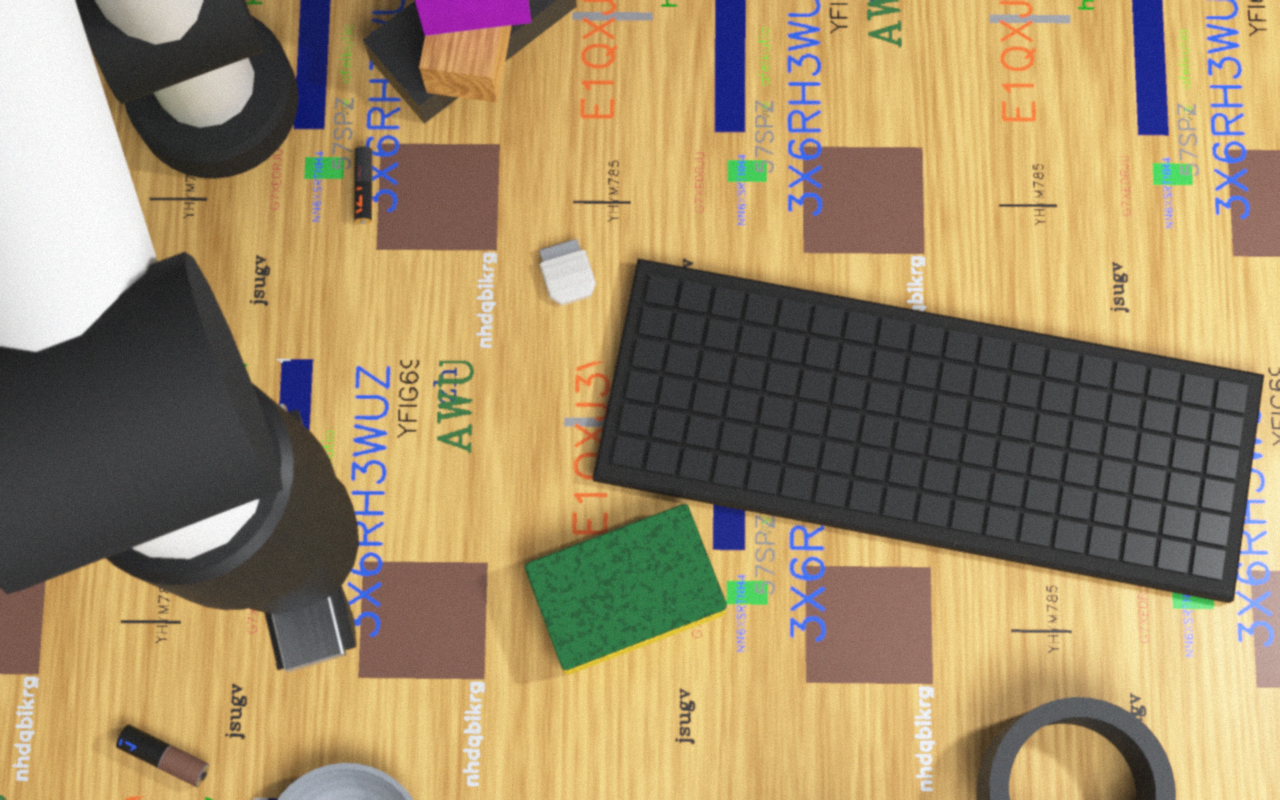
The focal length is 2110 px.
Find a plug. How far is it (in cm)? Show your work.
Pixel: (567, 273)
Edge pixels: (558, 244), (575, 300)
Size in pixels = √((575 − 558)² + (300 − 244)²) = 59 px
Physical size ≈ 3.5 cm
Distance = focal length × physical size / size in pixels = 2110 × 3.5 / 59 = 125.2 cm
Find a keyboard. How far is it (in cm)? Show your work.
Pixel: (932, 430)
Edge pixels: (615, 368), (1248, 489)
Size in pixels = √((1248 − 615)² + (489 − 368)²) = 644 px
Physical size ≈ 35.7 cm
Distance = focal length × physical size / size in pixels = 2110 × 35.7 / 644 = 117.0 cm
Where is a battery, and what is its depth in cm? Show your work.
Pixel: (363, 184)
Edge pixels: (363, 146), (363, 223)
Size in pixels = 223 − 146 = 77 px
Physical size ≈ 4.6 cm
Distance = focal length × physical size / size in pixels = 2110 × 4.6 / 77 = 126.1 cm
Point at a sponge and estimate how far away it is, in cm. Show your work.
Pixel: (626, 589)
Edge pixels: (544, 620), (708, 557)
Size in pixels = √((708 − 544)² + (620 − 557)²) = 176 px
Physical size ≈ 9.5 cm
Distance = focal length × physical size / size in pixels = 2110 × 9.5 / 176 = 113.9 cm
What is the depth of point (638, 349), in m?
1.185
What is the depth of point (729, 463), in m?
1.170
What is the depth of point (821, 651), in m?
1.162
